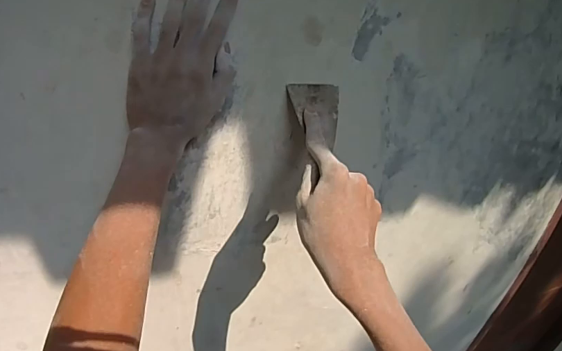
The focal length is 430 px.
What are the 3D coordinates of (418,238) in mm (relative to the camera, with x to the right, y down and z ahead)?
(223, 98, 657)

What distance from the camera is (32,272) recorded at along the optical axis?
18.09 inches

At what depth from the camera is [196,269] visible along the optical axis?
541mm

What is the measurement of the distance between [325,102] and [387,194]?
0.200 m

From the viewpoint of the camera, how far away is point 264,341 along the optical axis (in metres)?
0.691

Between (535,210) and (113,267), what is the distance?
809mm

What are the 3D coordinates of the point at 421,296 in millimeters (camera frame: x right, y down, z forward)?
(274, 224, 763)

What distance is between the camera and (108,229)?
10.97 inches

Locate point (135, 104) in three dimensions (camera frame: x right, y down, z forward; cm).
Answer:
(-13.2, -6.7, 37.4)

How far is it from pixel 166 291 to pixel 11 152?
0.282 metres

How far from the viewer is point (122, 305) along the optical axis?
0.232m

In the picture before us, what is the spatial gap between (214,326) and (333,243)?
0.353 m

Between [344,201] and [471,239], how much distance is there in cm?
47.4

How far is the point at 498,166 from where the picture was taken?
64.0cm

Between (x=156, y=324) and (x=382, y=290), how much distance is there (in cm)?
37.3

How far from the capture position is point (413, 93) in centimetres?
49.8

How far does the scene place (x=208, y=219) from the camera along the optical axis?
504mm

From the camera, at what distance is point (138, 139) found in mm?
366

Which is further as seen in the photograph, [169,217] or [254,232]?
[254,232]
